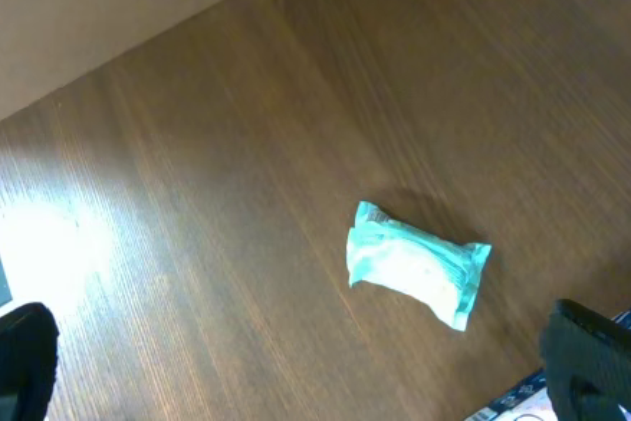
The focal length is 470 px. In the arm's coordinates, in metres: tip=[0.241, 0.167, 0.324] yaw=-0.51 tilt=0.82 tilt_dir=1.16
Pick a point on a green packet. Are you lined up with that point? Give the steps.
Green packet: at (400, 257)
Where the gripper would land, going straight down: (352, 336)
Error right in the image ≈ 0.041 m
Error up in the image ≈ 0.062 m
Image right, in the arm's axes = (cos(yaw), sin(yaw)) = (cos(-0.51), sin(-0.51)) = (0.873, -0.488)
Image up, in the arm's axes = (-sin(yaw), cos(yaw)) = (0.488, 0.873)
Move = error right * image right + error up * image up = 0.041 * (0.873, -0.488) + 0.062 * (0.488, 0.873) = (0.066, 0.034) m
Target = tip + move = (0.241, 0.167) + (0.066, 0.034) = (0.307, 0.201) m
Distance to move = sqrt(0.066^2 + 0.034^2) = 0.074 m
Lined up (within 0.02 m)? 0.074 >= 0.02, so no
